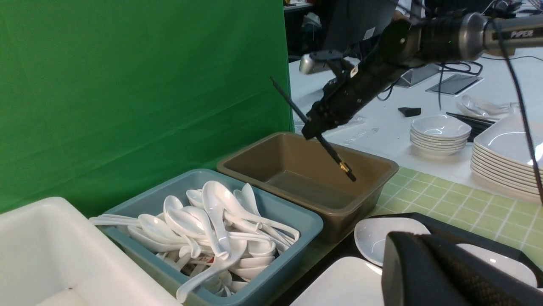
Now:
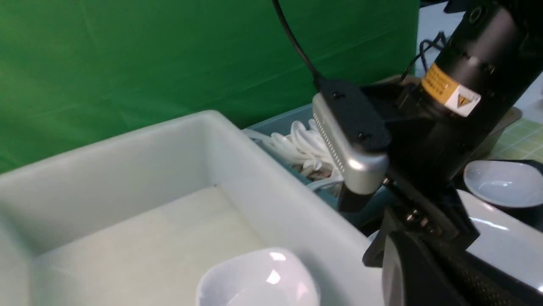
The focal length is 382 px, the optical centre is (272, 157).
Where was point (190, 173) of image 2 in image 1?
[30, 281]
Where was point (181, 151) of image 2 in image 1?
[14, 255]
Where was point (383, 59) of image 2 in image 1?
[262, 117]
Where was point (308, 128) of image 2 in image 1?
[185, 203]
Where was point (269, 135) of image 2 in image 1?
[135, 217]
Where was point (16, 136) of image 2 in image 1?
out of view
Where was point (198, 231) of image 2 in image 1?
out of view
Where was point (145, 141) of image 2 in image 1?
out of view
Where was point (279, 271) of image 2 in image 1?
out of view
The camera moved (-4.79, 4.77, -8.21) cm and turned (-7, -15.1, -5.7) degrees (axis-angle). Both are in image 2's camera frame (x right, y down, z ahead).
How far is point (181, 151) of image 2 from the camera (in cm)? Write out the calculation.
Same point in image 1: (14, 255)
Lens distortion: small
Corrected for the turn = (14, 255) rotated by (7, 15.1, 5.7) degrees = (139, 180)
Disparity in x = 139 - 181 = -42 px
Pixels from centre = 139 - 272 = -133 px
Depth = (focal length * move right - pixels from centre * move ahead) / disparity = (382 * (-4.79) - (-133) * (-8.21)) / (-42) = (-1829.78 - 1091.93) / (-42) = -2921.71 / (-42) = 69.6 cm
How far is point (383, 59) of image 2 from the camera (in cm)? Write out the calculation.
Same point in image 1: (262, 117)
Lens distortion: small
Corrected for the turn = (262, 117) rotated by (7, 15.1, 5.7) degrees = (372, 71)
Disparity in y = 71 - 59 = 12 px
Pixels from centre = 71 - 157 = -86 px
Depth = (focal length * move down - pixels from centre * move ahead) / disparity = (382 * 4.77 - (-86) * (-8.21)) / 12 = (1822.14 - 706.06) / 12 = 1116.08 / 12 = 93.0 cm
